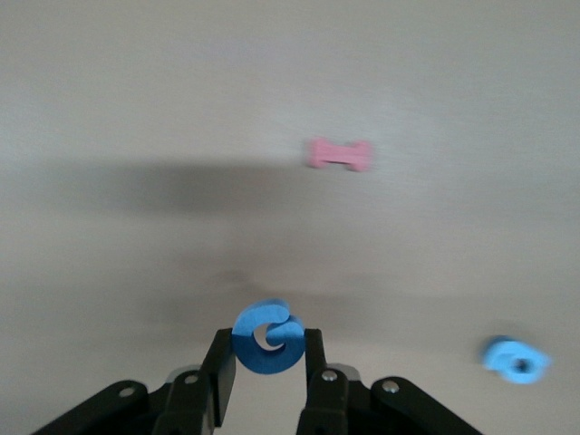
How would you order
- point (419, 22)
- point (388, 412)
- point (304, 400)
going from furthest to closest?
point (304, 400) → point (419, 22) → point (388, 412)

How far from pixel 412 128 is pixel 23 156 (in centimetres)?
22.6

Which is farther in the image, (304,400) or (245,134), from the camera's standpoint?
(304,400)

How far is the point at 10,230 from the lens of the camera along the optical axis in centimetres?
20.7

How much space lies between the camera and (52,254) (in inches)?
8.25

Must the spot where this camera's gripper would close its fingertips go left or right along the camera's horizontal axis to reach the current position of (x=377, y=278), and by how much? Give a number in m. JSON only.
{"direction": "right", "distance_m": 0.063}

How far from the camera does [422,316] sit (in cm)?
21.8

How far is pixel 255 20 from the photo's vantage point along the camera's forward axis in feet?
0.63

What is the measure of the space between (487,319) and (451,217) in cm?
7.0

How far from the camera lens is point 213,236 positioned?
20.9 centimetres

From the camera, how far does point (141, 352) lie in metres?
0.22

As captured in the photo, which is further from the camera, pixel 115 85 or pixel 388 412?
pixel 115 85

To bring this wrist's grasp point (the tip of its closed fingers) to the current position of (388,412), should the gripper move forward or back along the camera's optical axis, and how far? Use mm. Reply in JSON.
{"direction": "back", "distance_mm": 63}

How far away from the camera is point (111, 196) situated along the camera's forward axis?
0.20 metres

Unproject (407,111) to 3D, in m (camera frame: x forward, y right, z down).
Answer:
(0.200, 0.066, -0.062)

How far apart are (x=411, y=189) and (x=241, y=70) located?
11.9 centimetres

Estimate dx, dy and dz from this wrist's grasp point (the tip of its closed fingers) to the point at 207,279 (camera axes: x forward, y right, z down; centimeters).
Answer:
(4.9, -4.1, -2.3)

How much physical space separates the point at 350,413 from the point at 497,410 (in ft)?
0.60

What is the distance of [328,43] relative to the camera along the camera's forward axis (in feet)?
0.64

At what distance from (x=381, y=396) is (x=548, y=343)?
0.593ft

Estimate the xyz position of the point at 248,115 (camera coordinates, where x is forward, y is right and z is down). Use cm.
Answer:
(19.9, -2.5, -5.9)

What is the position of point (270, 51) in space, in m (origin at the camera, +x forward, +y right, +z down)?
(0.194, -0.012, -0.093)

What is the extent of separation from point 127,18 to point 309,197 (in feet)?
0.46

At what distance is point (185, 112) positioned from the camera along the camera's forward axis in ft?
0.65

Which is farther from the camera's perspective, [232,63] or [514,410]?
[514,410]

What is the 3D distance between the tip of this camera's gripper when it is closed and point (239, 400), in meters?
0.09

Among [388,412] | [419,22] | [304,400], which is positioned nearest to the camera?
[388,412]
